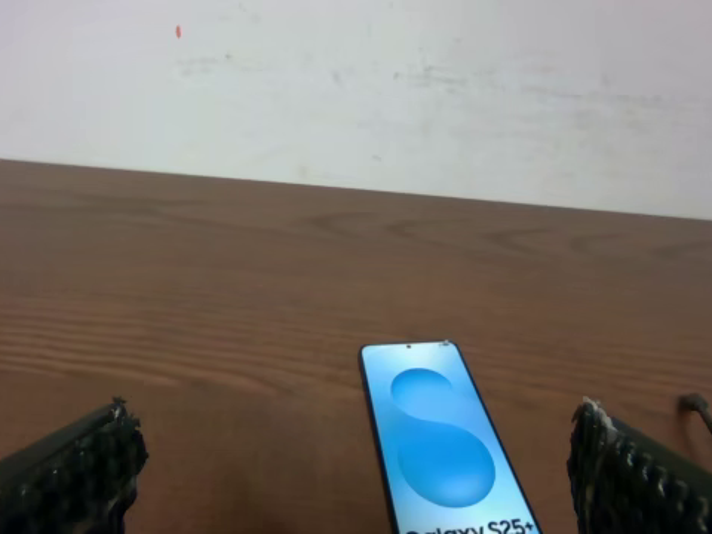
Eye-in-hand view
Q1. distance camera point 442,445
A. 147 millimetres
B. 76 millimetres
C. 284 millimetres
D. 551 millimetres
A1. C

Q2. If you measured straight from point 668,80 to point 11,390 with a ruler, what would you get?
A. 687 millimetres
B. 1209 millimetres
A2. A

Q3. What's the distance to point 11,390 from the camera position?
A. 300 millimetres
B. 181 millimetres
A3. A

Q4. Work out how far point 654,396 is from the camera's viewpoint.
A. 90 millimetres
B. 341 millimetres
C. 175 millimetres
D. 46 millimetres
A4. B

Q5. Between point 40,97 and point 656,138, what's the distance?
A. 1203 millimetres
B. 733 millimetres
C. 1975 millimetres
A5. B

Q6. Guess how far point 668,80 is from the lens.
A. 1126 millimetres
B. 543 millimetres
A6. B

